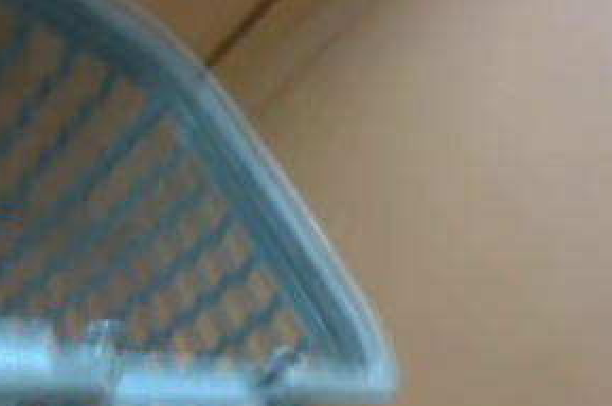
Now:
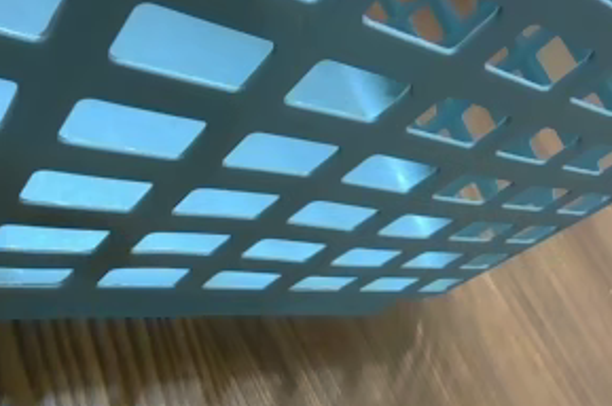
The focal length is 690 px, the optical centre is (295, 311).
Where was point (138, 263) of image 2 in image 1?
out of view
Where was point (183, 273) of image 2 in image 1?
out of view
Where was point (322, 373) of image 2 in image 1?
out of view
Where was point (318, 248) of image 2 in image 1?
out of view
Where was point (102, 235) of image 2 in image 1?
out of view
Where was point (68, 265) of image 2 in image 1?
out of view
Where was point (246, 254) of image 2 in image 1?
out of view
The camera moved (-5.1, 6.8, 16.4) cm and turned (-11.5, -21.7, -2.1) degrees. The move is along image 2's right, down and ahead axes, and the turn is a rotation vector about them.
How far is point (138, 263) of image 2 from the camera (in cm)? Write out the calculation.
Match in image 1: out of view, so can't triangulate
Estimated depth ≈ 19.1 cm
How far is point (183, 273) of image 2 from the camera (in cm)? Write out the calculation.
Match in image 1: out of view, so can't triangulate
Estimated depth ≈ 20.8 cm
